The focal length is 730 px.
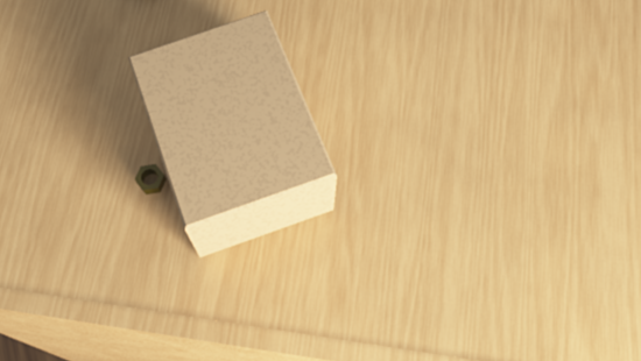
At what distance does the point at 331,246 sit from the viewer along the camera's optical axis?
25.9 centimetres

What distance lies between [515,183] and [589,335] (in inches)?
2.27

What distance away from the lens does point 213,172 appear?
0.23m

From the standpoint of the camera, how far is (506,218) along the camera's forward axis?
0.26 metres

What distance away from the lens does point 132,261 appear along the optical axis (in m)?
0.26

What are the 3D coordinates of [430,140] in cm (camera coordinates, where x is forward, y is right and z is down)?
(27.5, 4.1, -1.5)

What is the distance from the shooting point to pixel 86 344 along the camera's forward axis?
31.9 centimetres

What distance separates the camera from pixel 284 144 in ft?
0.77

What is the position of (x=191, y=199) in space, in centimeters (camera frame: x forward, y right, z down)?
(22.7, -4.1, 0.6)

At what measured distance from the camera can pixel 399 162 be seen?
271 millimetres

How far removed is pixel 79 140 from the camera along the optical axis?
0.27 m

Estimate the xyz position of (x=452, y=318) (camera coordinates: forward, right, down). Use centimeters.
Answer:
(25.1, 4.5, 4.7)

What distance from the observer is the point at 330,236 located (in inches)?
10.26
